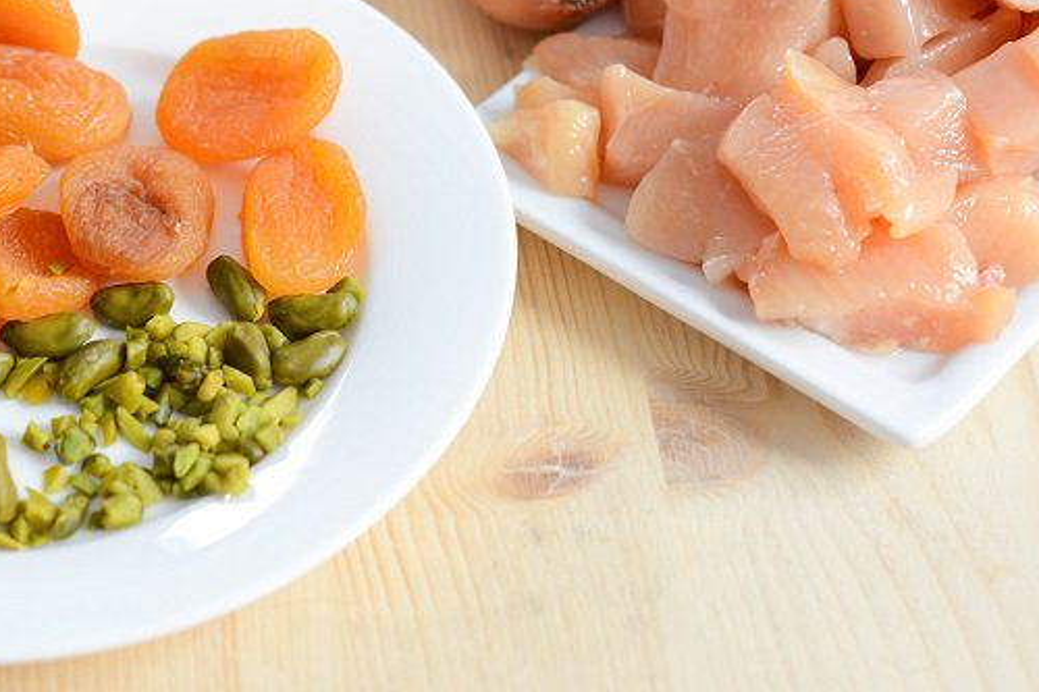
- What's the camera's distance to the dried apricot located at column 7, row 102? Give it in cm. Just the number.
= 62.2
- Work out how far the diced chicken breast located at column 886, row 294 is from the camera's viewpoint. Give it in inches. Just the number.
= 23.6
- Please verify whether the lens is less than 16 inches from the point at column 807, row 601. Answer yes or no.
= No.
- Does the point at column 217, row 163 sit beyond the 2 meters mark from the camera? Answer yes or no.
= No.
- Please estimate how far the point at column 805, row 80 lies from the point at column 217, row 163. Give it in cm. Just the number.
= 10.7
